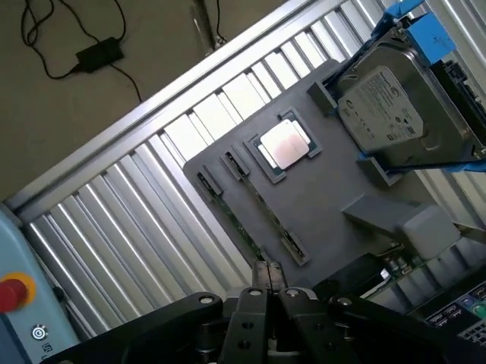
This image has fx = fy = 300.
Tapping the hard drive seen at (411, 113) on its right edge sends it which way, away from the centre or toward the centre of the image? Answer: toward the centre
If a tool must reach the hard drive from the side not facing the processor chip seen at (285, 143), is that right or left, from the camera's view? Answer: right
